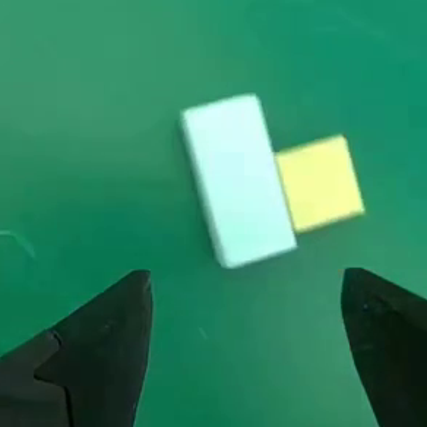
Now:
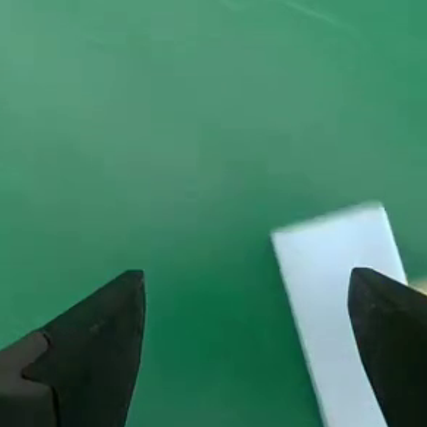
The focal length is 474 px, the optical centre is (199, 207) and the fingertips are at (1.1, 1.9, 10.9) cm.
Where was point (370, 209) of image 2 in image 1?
[249, 101]
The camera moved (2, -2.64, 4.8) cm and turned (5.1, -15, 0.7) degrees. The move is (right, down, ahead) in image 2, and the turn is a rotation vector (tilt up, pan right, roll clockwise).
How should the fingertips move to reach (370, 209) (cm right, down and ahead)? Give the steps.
In image 1: (249, 101)
Lens distortion: small
Corrected for the turn = (249, 101) rotated by (-5.1, 15, -0.7) degrees = (378, 138)
Disparity in y = 138 - 209 = -71 px
Pixels from centre = 138 - 207 = -69 px
Depth = (focal length * move down - pixels from centre * move ahead) / disparity = (474 * (-2.64) - (-69) * 4.8) / (-71) = (-1251.36 - (-331.2)) / (-71) = -920.16 / (-71) = 13.0 cm
Right of the camera = (x - centre x) * depth / focal length = (370 - 199) * 13.0 / 474 = 4.7 cm
Down from the camera = (y - centre y) * depth / focal length = (209 - 207) * 13.0 / 474 = 0.1 cm
From the fingertips = (right, down, depth) - fingertips = (4.7, 0.1, 13.0) - (1.1, 1.9, 10.9) = (3.6, -1.8, 2.1) cm
Would the fingertips close on that exact spot? no
